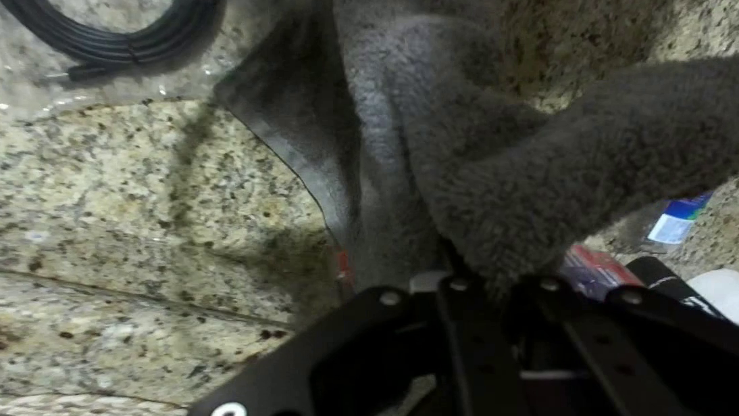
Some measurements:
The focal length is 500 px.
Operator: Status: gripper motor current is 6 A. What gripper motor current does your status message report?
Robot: 6 A
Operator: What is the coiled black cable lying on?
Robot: Clear plastic on the speckled counter
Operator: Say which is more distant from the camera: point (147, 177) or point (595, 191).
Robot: point (147, 177)
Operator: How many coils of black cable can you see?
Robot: One coil
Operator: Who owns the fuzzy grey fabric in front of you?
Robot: I can't tell who owns it from this photo.
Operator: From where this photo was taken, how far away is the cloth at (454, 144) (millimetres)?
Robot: 147
